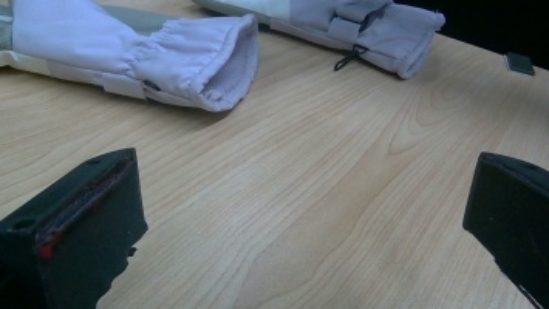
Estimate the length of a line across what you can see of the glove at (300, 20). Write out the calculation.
Actual span ≈ 22.8 cm
Edge pixels: (194, 0), (428, 44)
Span in pixels = √((428 - 194)² + (44 - 0)²) = 238 px
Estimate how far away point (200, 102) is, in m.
0.20
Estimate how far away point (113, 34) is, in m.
0.21
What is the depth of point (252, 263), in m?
0.14
